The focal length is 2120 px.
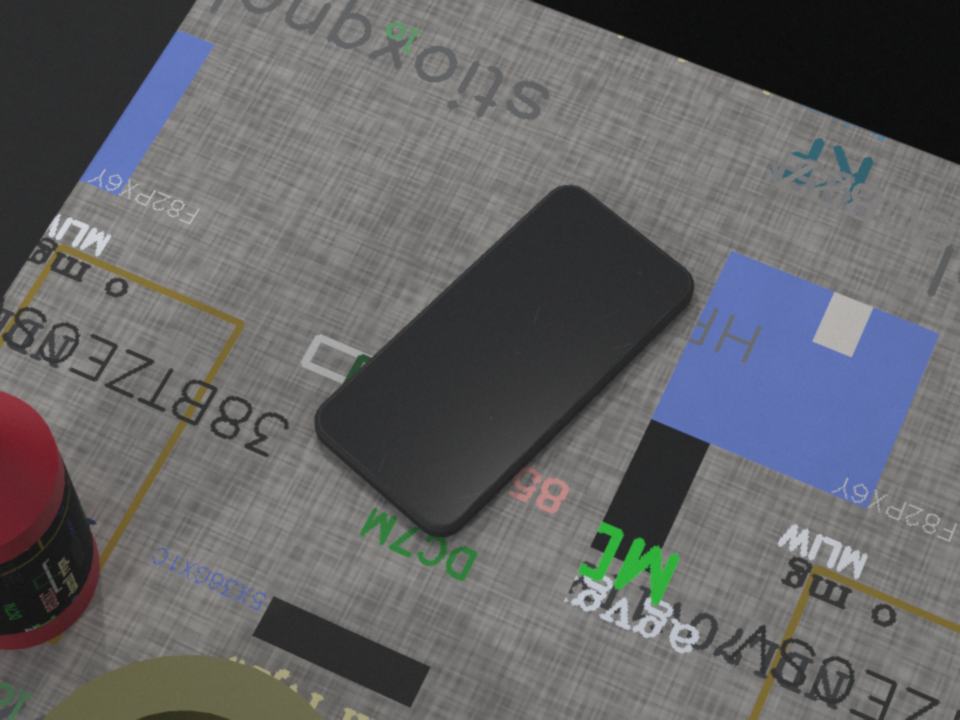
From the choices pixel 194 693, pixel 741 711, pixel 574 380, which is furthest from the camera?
pixel 574 380

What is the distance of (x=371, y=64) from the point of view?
832 millimetres

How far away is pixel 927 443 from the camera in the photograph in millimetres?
759

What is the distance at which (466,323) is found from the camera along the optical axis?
30.33 inches

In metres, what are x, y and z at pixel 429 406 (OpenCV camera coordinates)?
(-0.018, 0.017, 0.755)

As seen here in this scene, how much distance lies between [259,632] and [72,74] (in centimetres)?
123.0

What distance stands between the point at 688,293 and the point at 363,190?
130 mm

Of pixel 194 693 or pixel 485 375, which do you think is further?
pixel 485 375

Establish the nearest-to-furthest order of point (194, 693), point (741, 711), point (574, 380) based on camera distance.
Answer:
point (194, 693)
point (741, 711)
point (574, 380)

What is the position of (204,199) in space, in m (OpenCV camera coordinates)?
(-0.104, -0.061, 0.803)

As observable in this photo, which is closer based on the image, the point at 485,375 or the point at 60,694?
the point at 60,694

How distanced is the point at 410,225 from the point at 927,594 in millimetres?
233

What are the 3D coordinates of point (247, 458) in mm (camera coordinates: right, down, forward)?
(-83, 35, 754)

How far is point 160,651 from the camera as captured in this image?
0.72m

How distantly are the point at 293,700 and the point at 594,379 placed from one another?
0.560 feet

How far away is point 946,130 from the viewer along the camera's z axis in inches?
48.29

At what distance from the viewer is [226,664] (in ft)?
2.19

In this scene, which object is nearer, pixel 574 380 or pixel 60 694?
pixel 60 694

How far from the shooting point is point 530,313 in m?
0.77

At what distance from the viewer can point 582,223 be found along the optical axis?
0.79 meters

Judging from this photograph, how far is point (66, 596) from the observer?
2.315 feet

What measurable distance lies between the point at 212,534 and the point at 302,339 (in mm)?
82

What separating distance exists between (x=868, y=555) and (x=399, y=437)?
16.9 cm
